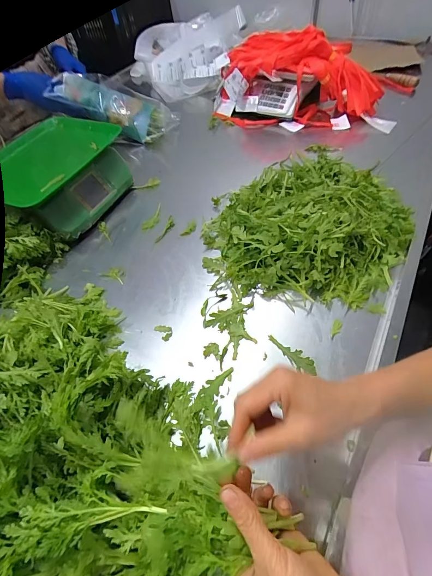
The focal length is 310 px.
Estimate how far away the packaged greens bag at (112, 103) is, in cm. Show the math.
Edges: (51, 81), (168, 131)
True size: about 32.9 cm
Apparent size = sqrt((168 - 51)^2 + (131 - 81)^2) = 127 px
Depth = focal length * true size / apparent size = 310 * 32.9 / 127 = 80.3 cm
